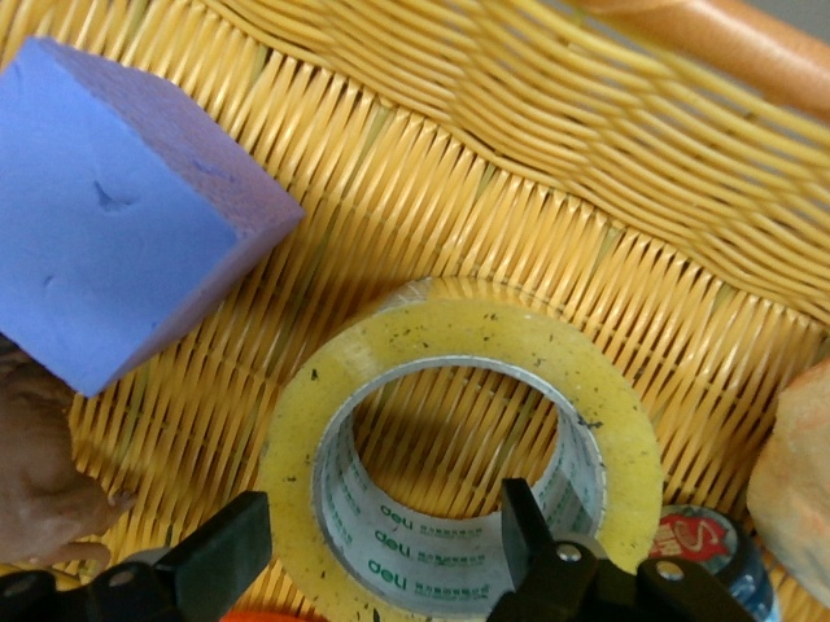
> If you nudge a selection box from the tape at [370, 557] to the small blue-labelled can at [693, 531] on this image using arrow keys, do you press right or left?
right
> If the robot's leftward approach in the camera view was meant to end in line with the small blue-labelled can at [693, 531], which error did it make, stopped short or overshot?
overshot
